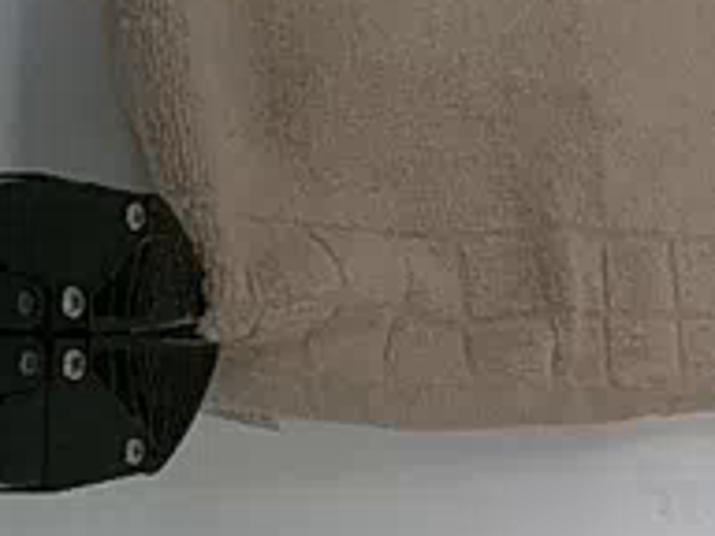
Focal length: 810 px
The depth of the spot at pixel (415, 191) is 26.8 cm.
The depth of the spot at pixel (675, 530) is 26.7 cm.
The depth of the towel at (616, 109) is 29.9 cm.
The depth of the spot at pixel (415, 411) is 24.9 cm.
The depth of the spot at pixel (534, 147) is 28.5 cm.
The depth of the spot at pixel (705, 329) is 28.7 cm.
